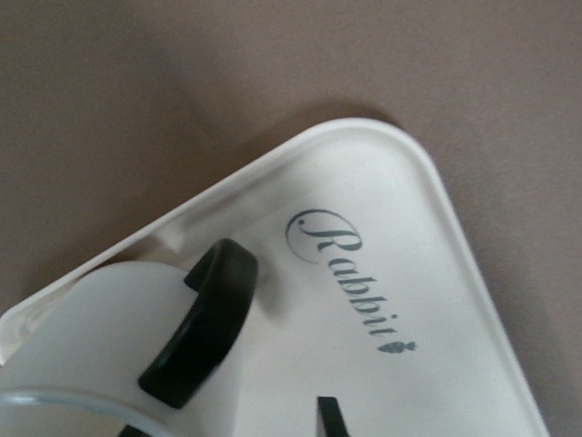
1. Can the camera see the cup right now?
Yes.
